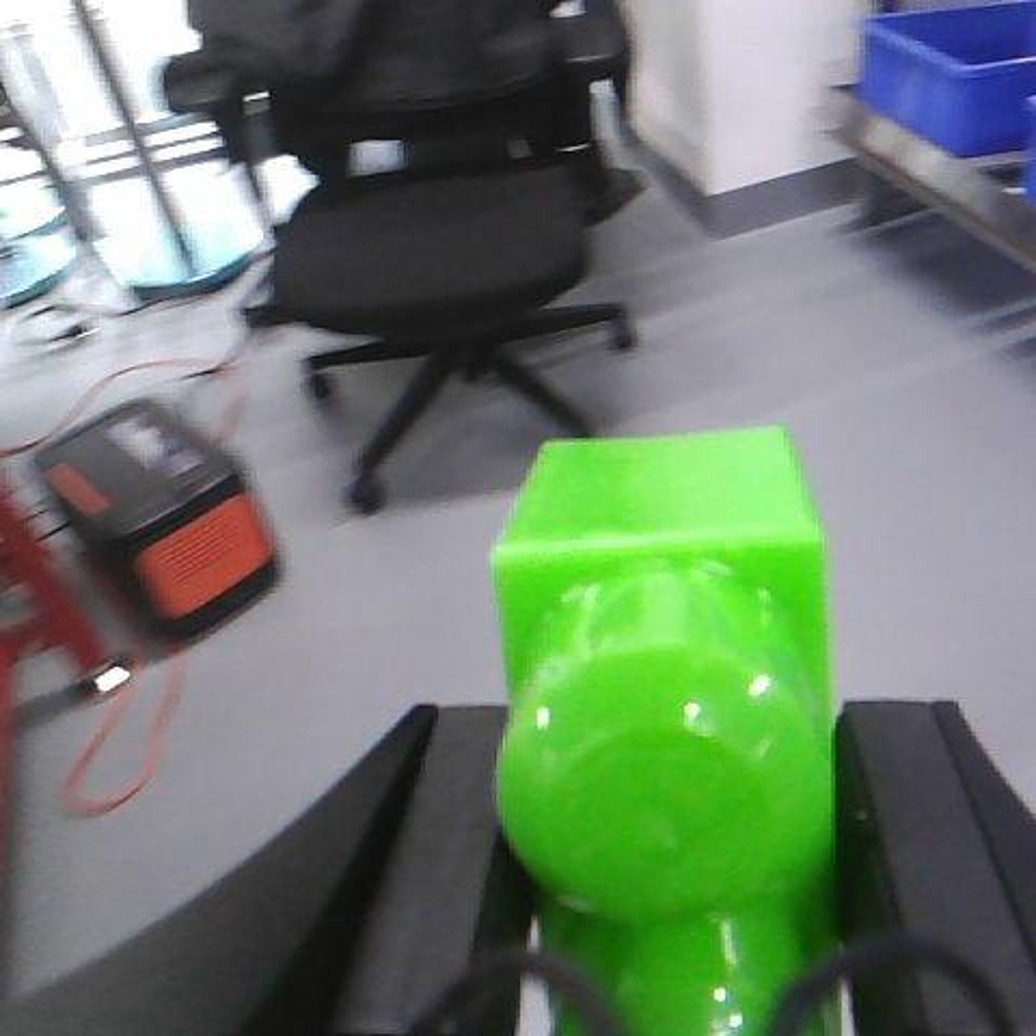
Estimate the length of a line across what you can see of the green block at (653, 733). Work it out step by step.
Real size ≈ 3.1 cm
Edge pixels: (504, 736), (834, 730)
Size in the image = √((834 − 504)² + (736 − 730)²) = 330 px
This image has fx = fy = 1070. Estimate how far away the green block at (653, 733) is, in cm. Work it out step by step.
Depth = focal length × real size / size in the image = 1070 × 3.1 / 330 = 10.1 cm
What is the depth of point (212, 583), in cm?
159.3
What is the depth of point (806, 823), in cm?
9.6
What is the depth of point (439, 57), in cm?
176.9
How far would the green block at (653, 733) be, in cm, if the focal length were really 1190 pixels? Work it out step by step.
Depth = focal length × real size / size in the image = 1190 × 3.1 / 330 = 11.2 cm
